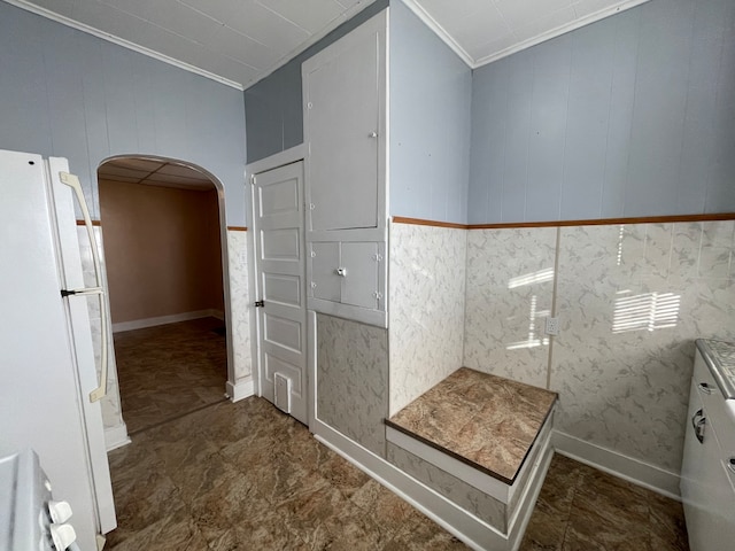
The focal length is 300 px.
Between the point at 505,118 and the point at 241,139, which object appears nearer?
the point at 505,118

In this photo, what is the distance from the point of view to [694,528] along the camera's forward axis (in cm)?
129

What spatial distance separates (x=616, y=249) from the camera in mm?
1746

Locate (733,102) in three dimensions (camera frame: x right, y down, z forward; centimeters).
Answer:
(177, -83, 144)

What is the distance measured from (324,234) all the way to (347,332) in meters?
0.65

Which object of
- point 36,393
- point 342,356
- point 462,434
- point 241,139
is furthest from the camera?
point 241,139

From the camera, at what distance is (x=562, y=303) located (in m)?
1.93

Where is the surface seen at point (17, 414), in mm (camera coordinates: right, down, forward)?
(-1237, 494, 1053)

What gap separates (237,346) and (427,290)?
1.79 meters

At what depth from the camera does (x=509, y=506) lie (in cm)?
133

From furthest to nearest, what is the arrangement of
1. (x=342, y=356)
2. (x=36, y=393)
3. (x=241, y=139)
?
(x=241, y=139) → (x=342, y=356) → (x=36, y=393)

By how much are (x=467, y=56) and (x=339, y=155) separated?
1228mm

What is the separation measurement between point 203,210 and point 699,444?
22.2 feet

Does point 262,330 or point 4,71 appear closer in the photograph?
point 4,71

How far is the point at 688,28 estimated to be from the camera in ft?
4.96

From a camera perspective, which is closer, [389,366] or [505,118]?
[389,366]

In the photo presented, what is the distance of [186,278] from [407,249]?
5.45m

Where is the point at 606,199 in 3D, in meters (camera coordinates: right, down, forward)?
(1.42, -0.45, 1.76)

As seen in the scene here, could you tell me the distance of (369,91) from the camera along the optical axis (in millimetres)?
1646

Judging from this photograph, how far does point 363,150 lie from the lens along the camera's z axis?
5.57 feet

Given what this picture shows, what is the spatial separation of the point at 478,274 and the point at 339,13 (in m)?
1.91

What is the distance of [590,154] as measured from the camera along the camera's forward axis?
1.79 meters

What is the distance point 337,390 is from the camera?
6.63 ft
